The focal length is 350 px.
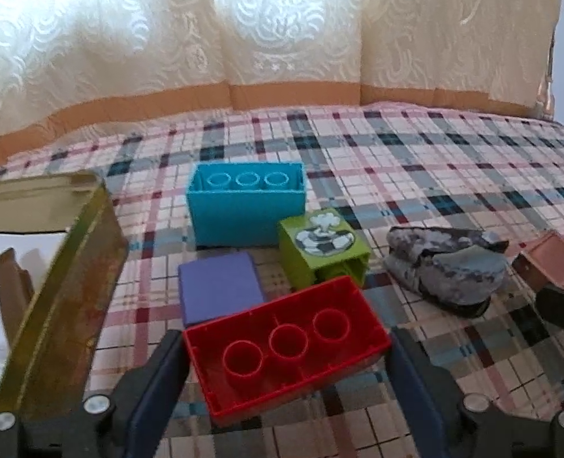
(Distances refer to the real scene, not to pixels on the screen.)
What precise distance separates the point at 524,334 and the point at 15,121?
0.49 metres

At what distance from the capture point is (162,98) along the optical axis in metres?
0.33

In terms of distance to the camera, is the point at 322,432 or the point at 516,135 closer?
the point at 322,432

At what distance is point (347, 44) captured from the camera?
0.32 m

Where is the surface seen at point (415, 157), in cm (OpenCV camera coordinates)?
(12.0, -6.6, 29.2)

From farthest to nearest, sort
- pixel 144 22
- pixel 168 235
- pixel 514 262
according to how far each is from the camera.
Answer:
pixel 144 22
pixel 168 235
pixel 514 262

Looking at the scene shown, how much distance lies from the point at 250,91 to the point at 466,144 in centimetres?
23.9

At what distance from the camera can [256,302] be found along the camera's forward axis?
15.0 cm

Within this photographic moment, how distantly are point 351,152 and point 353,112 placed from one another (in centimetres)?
8.7

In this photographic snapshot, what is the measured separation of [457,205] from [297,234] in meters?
0.14

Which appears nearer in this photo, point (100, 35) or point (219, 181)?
point (219, 181)

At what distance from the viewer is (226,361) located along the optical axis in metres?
0.10

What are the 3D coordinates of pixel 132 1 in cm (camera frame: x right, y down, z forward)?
(-14.1, -21.6, 25.2)

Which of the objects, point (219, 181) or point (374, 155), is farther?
point (374, 155)

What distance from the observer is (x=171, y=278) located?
0.18m

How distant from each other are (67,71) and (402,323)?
394 millimetres

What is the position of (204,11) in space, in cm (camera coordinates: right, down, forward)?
(-7.4, -20.8, 27.7)

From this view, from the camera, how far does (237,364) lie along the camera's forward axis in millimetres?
104

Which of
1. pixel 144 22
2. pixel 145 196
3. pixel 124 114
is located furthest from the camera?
pixel 124 114

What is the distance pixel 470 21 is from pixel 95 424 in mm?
468

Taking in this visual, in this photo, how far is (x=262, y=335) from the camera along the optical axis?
11.1 cm

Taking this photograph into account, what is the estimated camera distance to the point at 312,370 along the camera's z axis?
10.4cm

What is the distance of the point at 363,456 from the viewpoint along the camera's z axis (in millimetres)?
113
